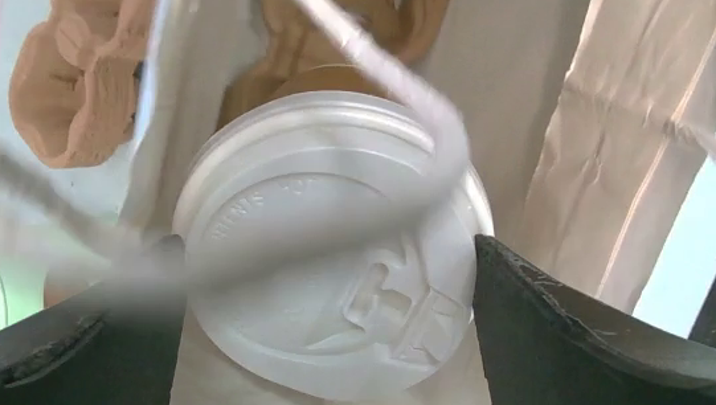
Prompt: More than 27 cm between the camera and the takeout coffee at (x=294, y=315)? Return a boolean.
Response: false

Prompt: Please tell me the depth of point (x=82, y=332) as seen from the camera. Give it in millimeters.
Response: Approximately 83 mm.

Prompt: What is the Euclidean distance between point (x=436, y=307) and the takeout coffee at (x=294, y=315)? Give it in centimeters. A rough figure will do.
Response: They're about 4 cm apart.

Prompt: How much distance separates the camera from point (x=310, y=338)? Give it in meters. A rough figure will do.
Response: 0.15 m, roughly.

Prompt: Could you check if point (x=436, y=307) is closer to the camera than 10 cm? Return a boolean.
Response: false

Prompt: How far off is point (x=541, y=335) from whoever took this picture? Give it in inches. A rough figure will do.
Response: Roughly 4 in from the viewpoint.

